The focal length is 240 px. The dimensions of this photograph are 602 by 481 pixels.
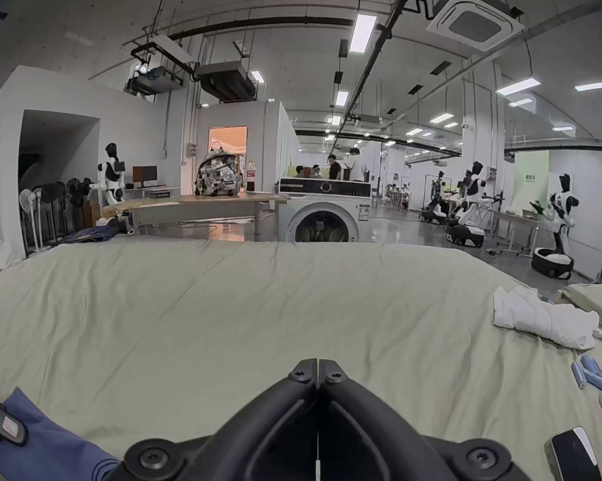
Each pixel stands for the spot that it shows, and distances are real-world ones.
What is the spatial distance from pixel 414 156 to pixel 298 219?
23.718 ft

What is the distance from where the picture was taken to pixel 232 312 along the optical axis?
44.4 centimetres

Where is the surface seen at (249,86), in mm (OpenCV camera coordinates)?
(-1375, -3977, 5247)

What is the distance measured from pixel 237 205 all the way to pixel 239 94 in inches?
220.54

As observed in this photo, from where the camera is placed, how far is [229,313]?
0.437m

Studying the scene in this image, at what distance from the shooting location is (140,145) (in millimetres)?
4774

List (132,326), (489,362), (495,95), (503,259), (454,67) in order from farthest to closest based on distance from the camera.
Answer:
(454,67), (495,95), (503,259), (132,326), (489,362)

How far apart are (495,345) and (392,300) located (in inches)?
9.78

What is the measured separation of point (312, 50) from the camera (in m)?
5.788

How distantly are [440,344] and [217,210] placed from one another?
1182 millimetres

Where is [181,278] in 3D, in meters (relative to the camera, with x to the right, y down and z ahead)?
(-0.321, 0.096, 0.580)

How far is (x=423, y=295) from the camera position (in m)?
0.518

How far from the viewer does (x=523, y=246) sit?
362.2 centimetres

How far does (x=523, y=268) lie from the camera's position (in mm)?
2493

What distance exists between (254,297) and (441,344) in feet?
1.279

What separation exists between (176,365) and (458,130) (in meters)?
9.512

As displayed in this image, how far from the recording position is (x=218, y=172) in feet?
4.269

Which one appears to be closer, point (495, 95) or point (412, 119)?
point (495, 95)

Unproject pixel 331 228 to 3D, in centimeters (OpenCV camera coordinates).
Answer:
(20.9, -8.3, 160.5)

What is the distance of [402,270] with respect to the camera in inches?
26.89

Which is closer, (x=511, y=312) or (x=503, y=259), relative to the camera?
(x=511, y=312)

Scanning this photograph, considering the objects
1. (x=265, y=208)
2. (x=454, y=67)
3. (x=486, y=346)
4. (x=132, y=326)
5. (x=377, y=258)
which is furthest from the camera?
(x=454, y=67)
